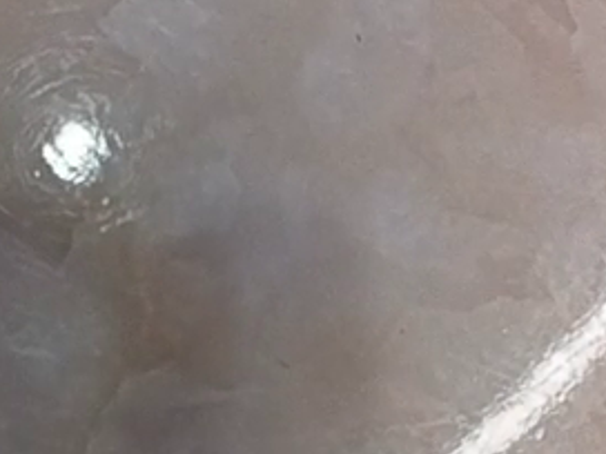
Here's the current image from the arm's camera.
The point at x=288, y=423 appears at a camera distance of 15 centimetres.
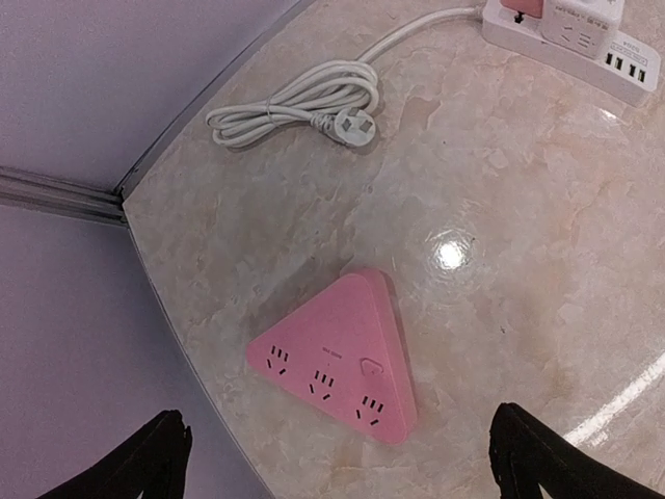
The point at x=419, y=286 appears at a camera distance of 28 centimetres.
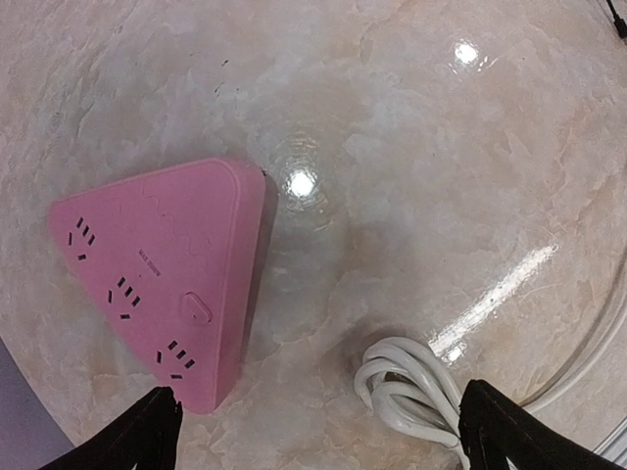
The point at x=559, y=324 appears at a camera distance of 18 centimetres.
